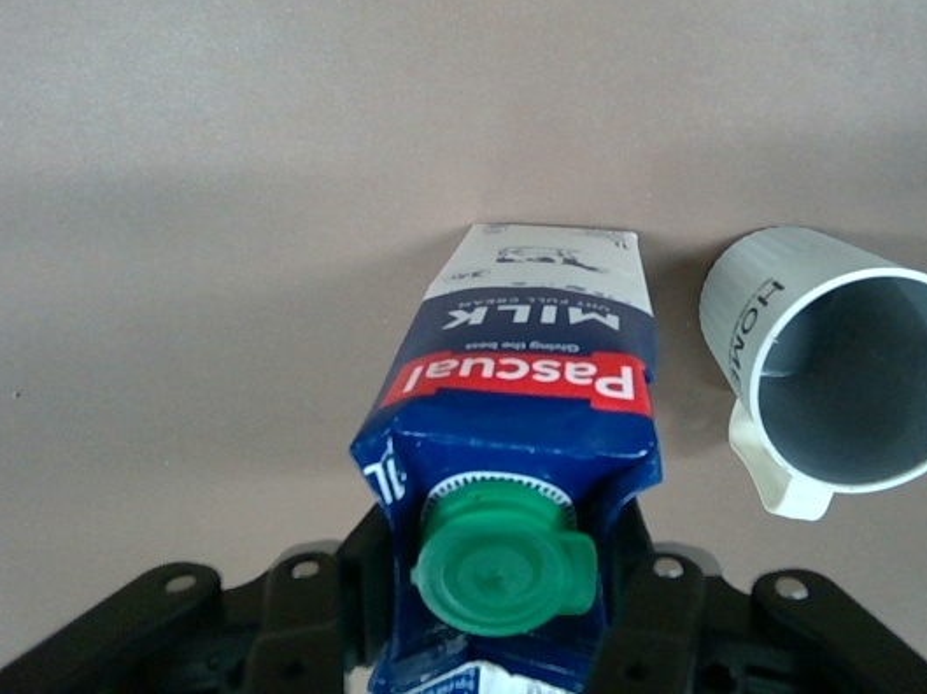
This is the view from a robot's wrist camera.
<question>What's the depth to the cup? (Unit: mm) A rough figure will do. Number only.</question>
<answer>304</answer>
<question>What's the range from the camera to the green cap? (Unit: mm) A rough figure will do. Number only.</question>
<answer>128</answer>
<question>Teleop here, how wide is the green cap so I can set the jaws? (Unit: mm) A rough figure will do. Number only.</question>
<answer>34</answer>
